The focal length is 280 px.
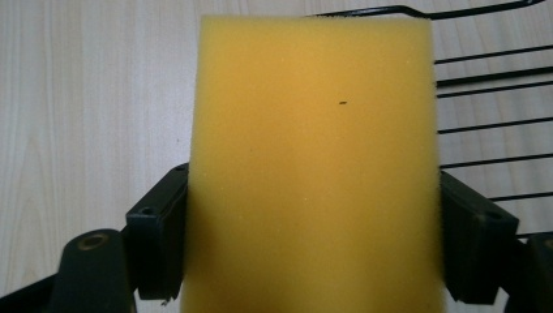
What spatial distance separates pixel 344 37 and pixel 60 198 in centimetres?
20.2

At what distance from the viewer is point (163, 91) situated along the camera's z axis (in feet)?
0.62

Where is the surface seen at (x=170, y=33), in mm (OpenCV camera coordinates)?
(-73, -85, 196)

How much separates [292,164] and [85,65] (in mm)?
196

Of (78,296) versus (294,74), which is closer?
(78,296)

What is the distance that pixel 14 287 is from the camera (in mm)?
176

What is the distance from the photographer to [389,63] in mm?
69

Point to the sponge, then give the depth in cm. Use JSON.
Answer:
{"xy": [313, 170], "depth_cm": 7.4}

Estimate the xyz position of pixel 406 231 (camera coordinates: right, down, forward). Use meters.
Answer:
(0.034, 0.020, 0.074)

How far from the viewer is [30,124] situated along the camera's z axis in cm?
19.3

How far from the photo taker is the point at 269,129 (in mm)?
74

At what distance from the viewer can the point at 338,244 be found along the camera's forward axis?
7.3cm

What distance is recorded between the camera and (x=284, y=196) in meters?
0.07

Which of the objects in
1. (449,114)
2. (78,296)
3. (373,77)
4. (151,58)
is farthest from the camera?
(151,58)

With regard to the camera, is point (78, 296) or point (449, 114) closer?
point (78, 296)

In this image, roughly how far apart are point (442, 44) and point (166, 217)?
7.63 inches

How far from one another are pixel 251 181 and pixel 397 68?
0.151 ft

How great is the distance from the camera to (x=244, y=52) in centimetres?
7.4
